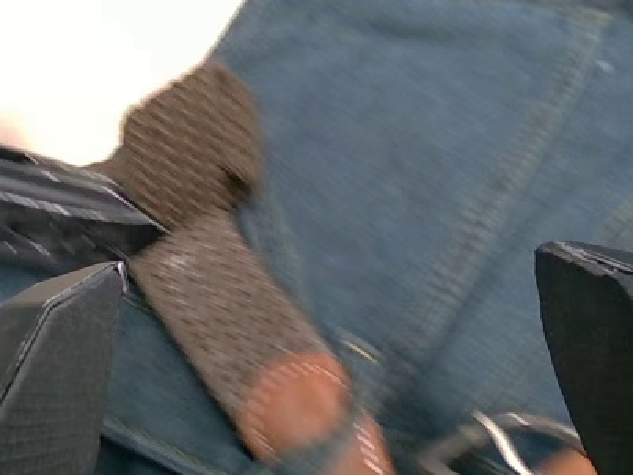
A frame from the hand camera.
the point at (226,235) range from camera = 179 millimetres
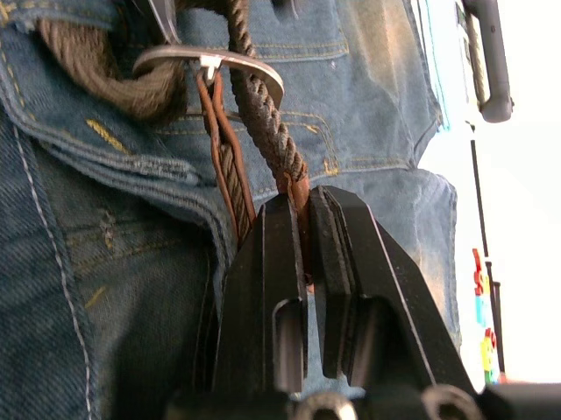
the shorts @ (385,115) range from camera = 303 millimetres
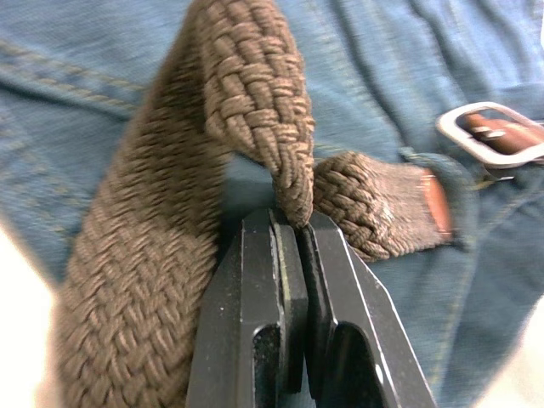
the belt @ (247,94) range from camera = 67 millimetres
